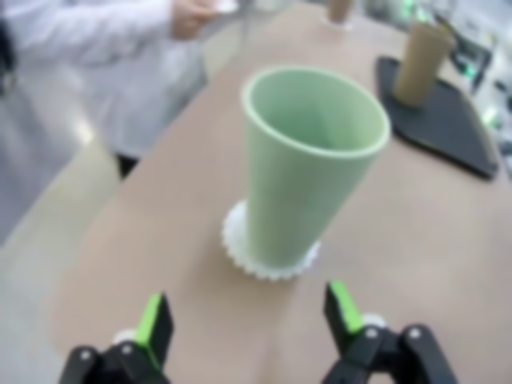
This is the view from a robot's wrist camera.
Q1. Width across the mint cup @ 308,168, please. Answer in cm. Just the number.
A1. 6.9

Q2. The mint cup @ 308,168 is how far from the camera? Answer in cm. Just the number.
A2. 13.5

